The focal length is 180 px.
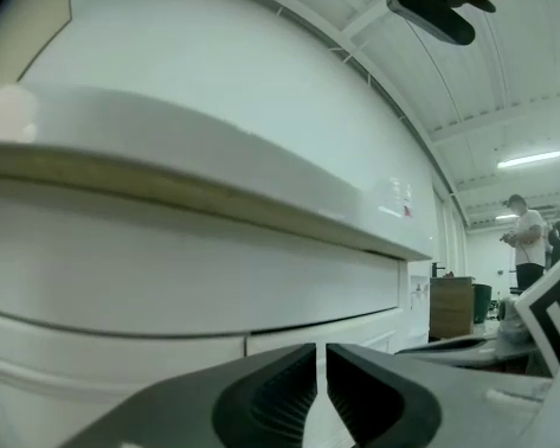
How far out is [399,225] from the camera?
0.204 meters

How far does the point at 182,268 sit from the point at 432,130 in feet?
10.403

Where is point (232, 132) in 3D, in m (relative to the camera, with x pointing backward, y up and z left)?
(-0.115, 0.060, 0.032)

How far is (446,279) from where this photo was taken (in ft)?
3.402

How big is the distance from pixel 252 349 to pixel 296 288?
70 mm

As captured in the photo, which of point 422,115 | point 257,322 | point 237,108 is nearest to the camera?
point 257,322

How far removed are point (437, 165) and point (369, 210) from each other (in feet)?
11.460

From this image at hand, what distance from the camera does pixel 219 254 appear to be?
14.3 centimetres

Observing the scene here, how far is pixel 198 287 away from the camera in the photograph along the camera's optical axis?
129mm

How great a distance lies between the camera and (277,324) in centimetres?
15.1

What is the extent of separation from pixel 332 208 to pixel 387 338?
0.251 metres

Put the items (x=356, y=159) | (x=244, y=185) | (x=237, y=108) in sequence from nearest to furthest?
(x=244, y=185) < (x=237, y=108) < (x=356, y=159)

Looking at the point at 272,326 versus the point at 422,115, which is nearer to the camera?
the point at 272,326

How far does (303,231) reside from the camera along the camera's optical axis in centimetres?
17.3

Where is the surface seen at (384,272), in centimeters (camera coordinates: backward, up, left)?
(-25.8, -7.8, -17.3)

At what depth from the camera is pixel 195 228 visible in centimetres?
13.8

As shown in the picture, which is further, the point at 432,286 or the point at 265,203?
the point at 432,286

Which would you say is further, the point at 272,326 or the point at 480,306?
the point at 480,306

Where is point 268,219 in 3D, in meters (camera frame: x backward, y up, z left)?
(-0.153, 0.004, 0.010)

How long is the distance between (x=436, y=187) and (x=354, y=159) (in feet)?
9.270

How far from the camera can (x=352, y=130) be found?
3.734ft

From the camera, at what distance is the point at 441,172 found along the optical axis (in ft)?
7.919

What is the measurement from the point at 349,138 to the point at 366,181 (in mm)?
317
